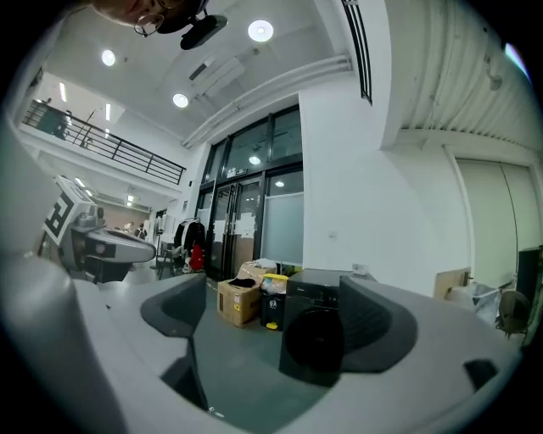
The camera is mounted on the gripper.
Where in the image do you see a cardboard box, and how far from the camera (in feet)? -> (x=237, y=303), 4.2 ft
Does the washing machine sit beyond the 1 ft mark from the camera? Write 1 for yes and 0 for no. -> 1
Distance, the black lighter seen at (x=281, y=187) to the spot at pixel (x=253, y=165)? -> Not found
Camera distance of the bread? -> Not in the image
